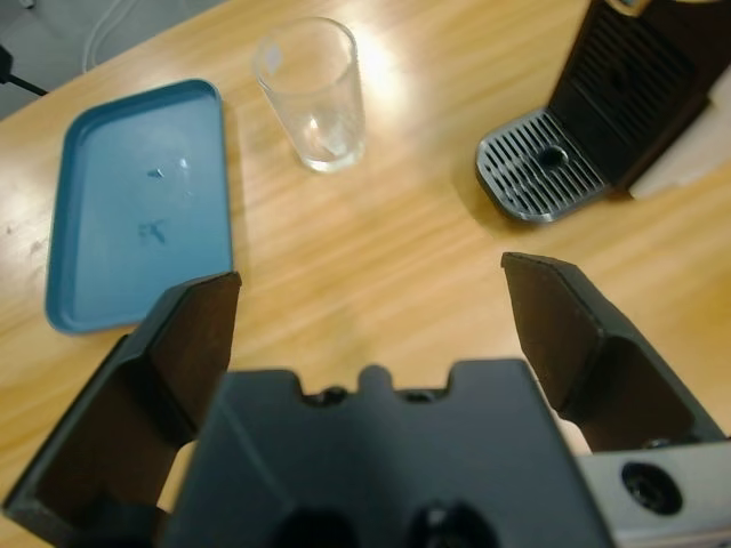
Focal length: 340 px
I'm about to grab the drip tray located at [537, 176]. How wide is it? Best guess: 7.3 centimeters.
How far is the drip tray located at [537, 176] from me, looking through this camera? Around 24.9 centimeters.
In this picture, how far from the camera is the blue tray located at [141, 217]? Maybe 30.9 centimeters.
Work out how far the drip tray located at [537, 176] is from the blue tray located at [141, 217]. Roughly 33.8 centimeters in a straight line.
